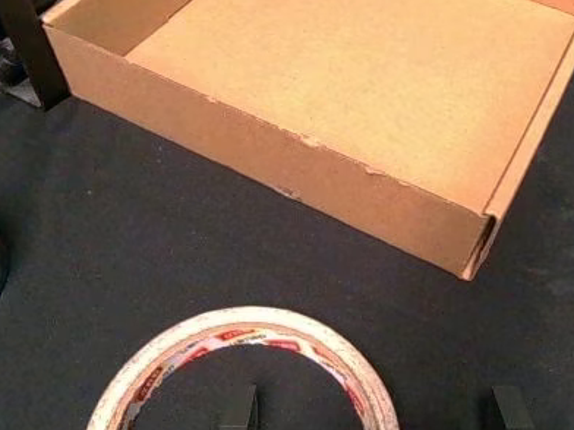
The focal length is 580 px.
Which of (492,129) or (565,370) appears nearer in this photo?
(565,370)

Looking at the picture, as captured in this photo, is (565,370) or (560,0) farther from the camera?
(560,0)

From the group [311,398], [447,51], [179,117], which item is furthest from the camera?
[447,51]

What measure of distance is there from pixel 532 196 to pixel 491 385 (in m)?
0.088

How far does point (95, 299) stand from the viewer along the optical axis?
8.32 inches

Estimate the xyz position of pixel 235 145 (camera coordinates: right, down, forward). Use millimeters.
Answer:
(-20, -27, 230)

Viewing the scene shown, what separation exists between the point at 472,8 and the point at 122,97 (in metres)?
0.192

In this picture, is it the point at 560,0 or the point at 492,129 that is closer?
the point at 492,129

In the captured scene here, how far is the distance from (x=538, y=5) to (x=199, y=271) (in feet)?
0.795

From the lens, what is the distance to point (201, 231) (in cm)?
22.8

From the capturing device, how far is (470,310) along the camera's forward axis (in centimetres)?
20.2

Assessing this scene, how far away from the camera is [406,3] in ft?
1.030

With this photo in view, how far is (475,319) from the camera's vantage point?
0.200 m

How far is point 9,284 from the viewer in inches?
8.54

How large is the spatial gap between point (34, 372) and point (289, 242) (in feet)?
0.316

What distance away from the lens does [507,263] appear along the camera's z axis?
213 mm

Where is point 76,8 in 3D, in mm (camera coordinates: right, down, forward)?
(-87, -87, 254)

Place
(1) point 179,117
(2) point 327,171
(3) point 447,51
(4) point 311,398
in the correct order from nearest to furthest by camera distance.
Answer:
1. (4) point 311,398
2. (2) point 327,171
3. (1) point 179,117
4. (3) point 447,51

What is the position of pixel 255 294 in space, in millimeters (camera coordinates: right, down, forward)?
(-11, 29, 210)

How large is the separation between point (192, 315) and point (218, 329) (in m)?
0.014

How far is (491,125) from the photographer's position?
25.7cm

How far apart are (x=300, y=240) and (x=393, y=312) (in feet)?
0.150

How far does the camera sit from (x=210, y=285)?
8.37 inches
